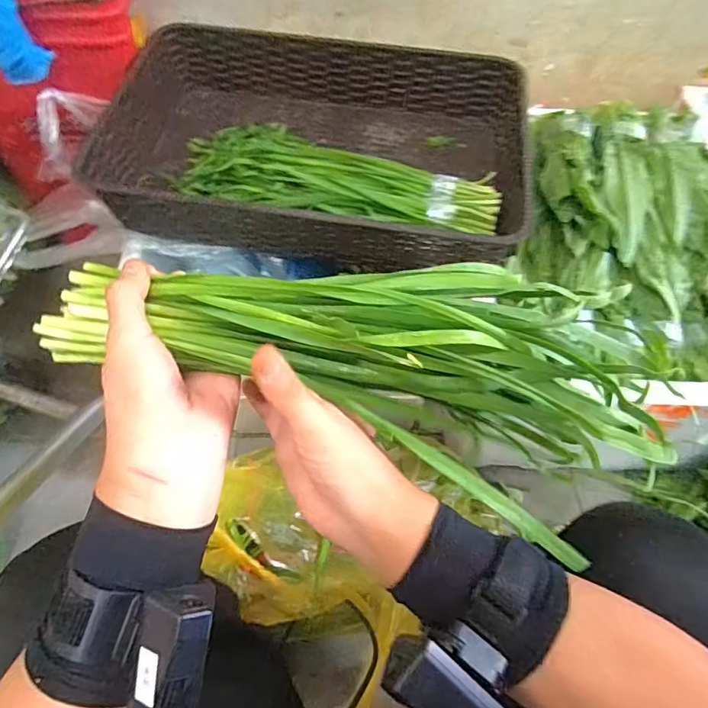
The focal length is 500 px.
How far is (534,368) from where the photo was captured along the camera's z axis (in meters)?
0.31

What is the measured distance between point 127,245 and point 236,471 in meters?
0.35

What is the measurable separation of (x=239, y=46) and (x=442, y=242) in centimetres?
46.8

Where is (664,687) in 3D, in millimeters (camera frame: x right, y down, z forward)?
(151, 163, 242)

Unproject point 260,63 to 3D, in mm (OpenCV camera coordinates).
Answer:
(-149, -462, 793)

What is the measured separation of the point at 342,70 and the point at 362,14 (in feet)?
0.33

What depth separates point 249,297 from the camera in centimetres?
30.3

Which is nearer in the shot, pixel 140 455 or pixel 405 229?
pixel 140 455

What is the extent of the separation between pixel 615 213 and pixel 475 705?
0.67 m

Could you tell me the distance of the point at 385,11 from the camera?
31.80 inches

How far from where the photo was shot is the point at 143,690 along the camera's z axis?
23.1 cm

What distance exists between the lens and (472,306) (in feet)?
1.05

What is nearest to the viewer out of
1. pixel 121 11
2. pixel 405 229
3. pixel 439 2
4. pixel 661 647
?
pixel 661 647

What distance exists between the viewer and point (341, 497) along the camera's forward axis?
28.5cm

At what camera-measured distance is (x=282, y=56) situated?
793mm

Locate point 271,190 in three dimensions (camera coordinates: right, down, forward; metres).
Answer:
(-0.111, -0.221, 0.672)

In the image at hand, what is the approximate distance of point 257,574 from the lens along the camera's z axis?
1.938 ft

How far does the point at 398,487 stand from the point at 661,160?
0.75 metres

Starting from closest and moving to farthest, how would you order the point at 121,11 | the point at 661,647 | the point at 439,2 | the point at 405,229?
the point at 661,647 < the point at 405,229 < the point at 121,11 < the point at 439,2

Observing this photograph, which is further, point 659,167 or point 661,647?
point 659,167

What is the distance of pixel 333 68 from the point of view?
2.636ft

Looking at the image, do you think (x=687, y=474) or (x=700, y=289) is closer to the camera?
(x=700, y=289)

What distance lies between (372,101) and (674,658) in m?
0.81
